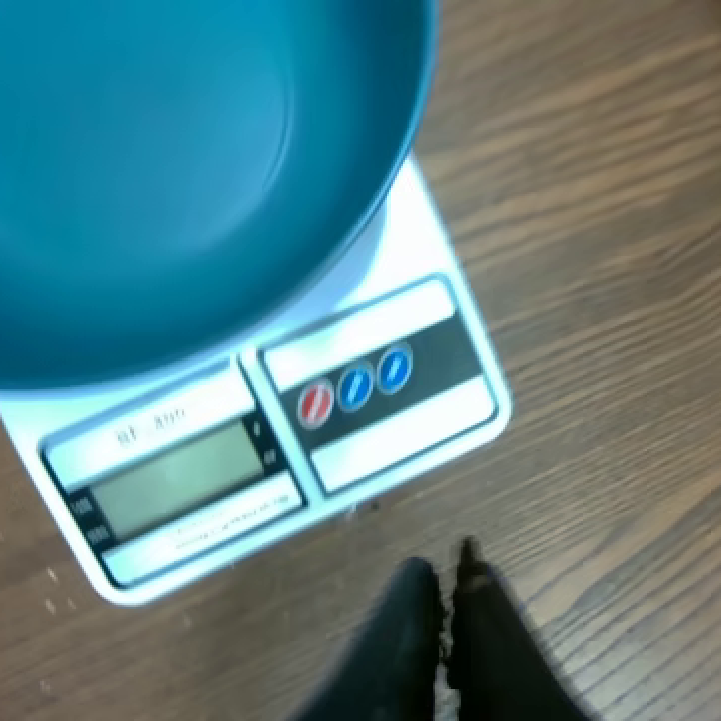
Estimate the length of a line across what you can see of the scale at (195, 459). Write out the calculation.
True size ≈ 15.2 cm
Edges: (54, 515), (467, 290)
Apparent size = √((467 − 54)² + (515 − 290)²) = 470 px
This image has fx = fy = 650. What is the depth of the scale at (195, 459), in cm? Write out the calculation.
Depth = focal length × true size / apparent size = 650 × 15.2 / 470 = 21.0 cm
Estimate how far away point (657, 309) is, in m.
0.258
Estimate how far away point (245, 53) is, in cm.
19.6
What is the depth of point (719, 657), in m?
0.262
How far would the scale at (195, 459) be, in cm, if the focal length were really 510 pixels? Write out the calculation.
Depth = focal length × true size / apparent size = 510 × 15.2 / 470 = 16.5 cm
